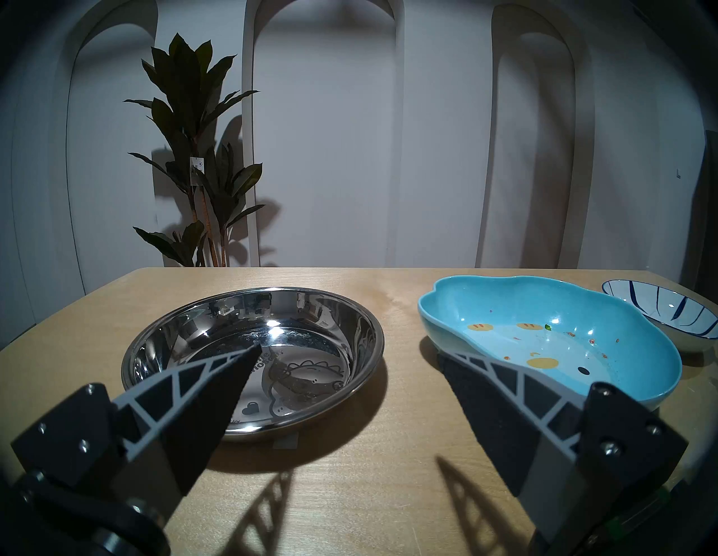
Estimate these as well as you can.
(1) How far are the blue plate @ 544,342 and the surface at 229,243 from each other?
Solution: Roughly 1494 millimeters
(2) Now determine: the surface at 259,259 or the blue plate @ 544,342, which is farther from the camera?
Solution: The surface at 259,259
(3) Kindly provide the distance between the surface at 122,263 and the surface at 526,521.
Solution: Roughly 2175 millimeters
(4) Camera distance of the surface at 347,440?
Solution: Roughly 165 millimeters
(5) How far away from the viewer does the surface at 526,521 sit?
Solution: Roughly 107 millimeters
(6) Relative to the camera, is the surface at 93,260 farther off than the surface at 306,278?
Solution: Yes
